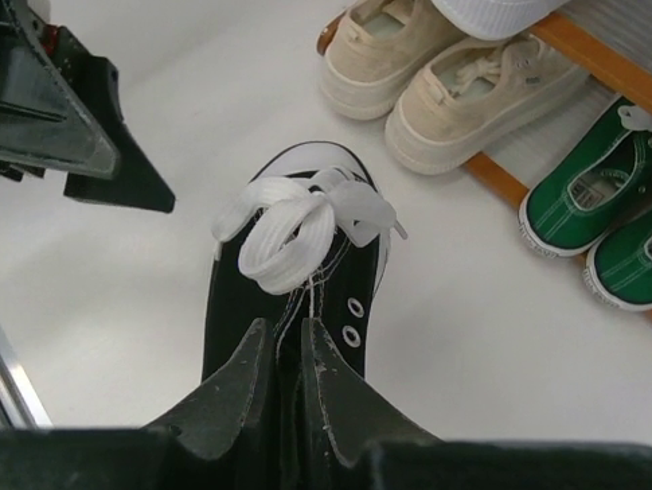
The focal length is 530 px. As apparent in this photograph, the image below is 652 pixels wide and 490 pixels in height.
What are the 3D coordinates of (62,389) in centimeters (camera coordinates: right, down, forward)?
(-23.4, 12.8, 45.2)

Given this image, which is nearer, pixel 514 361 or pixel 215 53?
pixel 514 361

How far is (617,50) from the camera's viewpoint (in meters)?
0.38

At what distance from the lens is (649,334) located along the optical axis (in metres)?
0.46

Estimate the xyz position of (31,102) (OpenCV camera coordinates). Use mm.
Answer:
(-143, -69, 250)

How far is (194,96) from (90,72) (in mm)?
213

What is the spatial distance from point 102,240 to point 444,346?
13.23 inches

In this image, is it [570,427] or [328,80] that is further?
[328,80]

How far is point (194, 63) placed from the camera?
0.58 m

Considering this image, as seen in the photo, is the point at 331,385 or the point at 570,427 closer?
the point at 331,385

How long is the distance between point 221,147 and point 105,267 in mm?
165

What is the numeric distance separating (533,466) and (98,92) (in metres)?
0.38

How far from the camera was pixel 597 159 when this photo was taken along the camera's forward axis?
43.5 cm

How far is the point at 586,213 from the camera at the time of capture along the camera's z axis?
40.6 centimetres

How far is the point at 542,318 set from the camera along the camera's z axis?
1.529 feet

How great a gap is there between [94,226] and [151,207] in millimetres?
199

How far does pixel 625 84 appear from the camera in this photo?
1.215ft

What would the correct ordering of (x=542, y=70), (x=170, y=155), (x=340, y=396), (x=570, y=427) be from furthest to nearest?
(x=170, y=155) → (x=542, y=70) → (x=570, y=427) → (x=340, y=396)

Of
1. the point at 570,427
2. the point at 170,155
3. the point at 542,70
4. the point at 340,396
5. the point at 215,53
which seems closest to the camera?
the point at 340,396

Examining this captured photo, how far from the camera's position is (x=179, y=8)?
1.999 ft

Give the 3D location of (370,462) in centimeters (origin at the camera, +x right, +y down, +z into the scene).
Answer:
(0.3, 1.4, 3.3)

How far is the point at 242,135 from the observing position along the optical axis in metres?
0.54

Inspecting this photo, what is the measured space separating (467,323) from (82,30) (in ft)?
1.75
